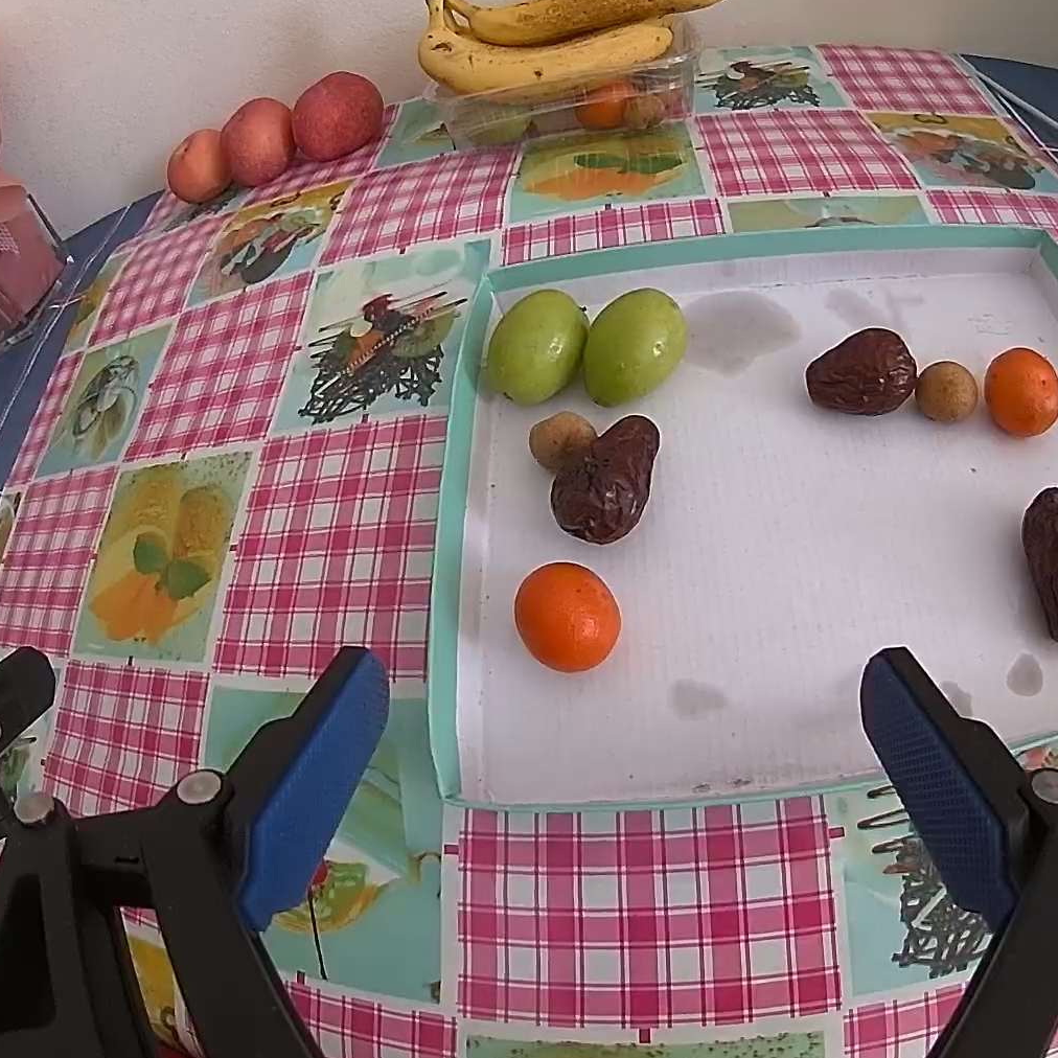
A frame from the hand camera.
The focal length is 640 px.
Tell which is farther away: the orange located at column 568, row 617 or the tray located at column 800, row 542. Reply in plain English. The tray is further.
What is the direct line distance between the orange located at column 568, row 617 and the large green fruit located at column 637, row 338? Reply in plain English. Roughly 4 inches in a straight line.
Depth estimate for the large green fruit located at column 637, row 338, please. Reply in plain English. I'd estimate 10 inches.
